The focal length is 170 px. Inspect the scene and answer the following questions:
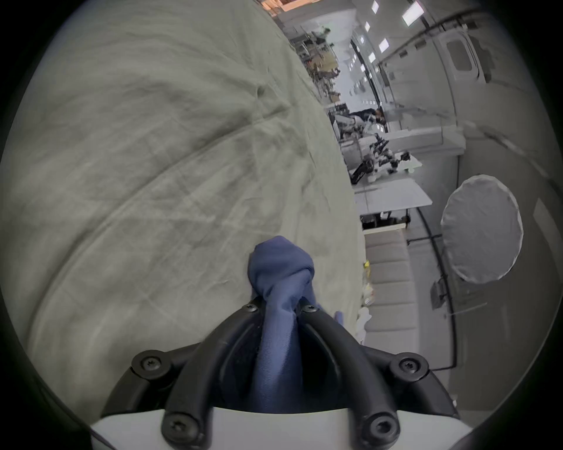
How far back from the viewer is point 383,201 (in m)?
2.76

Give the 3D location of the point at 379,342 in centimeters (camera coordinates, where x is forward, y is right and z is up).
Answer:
(66.1, 53.2, -64.0)

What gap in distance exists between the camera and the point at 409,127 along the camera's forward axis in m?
4.88

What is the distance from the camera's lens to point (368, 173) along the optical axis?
8.320ft

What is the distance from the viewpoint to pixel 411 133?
410.7 centimetres

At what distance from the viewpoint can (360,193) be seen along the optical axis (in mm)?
3386

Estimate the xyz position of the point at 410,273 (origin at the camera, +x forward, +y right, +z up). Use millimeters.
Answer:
(854, 844, -312)

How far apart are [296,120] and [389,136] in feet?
21.41

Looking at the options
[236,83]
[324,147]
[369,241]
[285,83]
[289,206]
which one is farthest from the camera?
[369,241]

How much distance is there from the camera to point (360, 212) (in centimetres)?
283.1

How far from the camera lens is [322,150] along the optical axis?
352mm

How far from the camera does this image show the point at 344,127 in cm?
338.0

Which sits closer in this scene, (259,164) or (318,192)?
(259,164)

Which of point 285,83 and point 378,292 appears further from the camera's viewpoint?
point 378,292

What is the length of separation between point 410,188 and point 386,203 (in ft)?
2.52

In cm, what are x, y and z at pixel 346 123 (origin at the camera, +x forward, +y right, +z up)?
(320.0, 149.7, 236.7)

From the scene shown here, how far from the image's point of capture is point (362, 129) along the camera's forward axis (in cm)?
324.3

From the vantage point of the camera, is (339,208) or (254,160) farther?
(339,208)

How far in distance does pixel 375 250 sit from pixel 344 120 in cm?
341.6

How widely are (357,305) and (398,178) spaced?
3849 mm

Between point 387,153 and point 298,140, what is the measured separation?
280.5 centimetres

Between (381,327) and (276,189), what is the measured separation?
100.7 centimetres

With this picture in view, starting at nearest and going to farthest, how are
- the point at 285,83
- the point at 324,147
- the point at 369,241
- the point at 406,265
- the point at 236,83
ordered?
the point at 236,83
the point at 285,83
the point at 324,147
the point at 406,265
the point at 369,241
